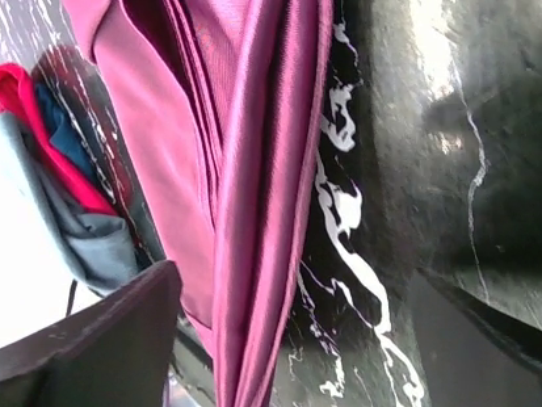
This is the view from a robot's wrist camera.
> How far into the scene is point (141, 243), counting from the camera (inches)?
18.0 in
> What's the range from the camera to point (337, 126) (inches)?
6.2 in
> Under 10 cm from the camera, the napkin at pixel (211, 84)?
no
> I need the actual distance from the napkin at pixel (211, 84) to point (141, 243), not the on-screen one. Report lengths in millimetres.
289 mm
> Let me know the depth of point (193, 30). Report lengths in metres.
0.185 m
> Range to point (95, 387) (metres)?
0.086 m
